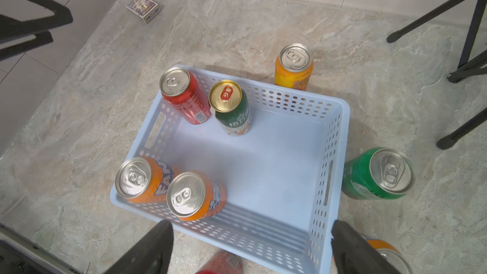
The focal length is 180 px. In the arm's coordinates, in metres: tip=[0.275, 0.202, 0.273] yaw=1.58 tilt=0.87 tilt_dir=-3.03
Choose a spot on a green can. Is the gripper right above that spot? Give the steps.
Green can: pixel (378, 175)
Going straight down, the gripper lands at: (269, 214)
Gap right in the picture ~ 0.143 m
Gap up in the picture ~ 0.048 m
Picture right, in the arm's axes = (cos(yaw), sin(yaw)) = (cos(1.58), sin(1.58)) = (-0.009, 1.000)
Picture up, in the arm's axes = (-sin(yaw), cos(yaw)) = (-1.000, -0.009)
Move = gap right * picture right + gap up * picture up = 0.143 * (-0.009, 1.000) + 0.048 * (-1.000, -0.009) = (-0.049, 0.143) m
Goal = tip + move = (0.275, 0.202) + (-0.049, 0.143) = (0.226, 0.345) m
Length of the move = sqrt((-0.049)**2 + 0.143**2) = 0.151 m
Lined up (within 0.02 m)? 0.151 >= 0.02, so no
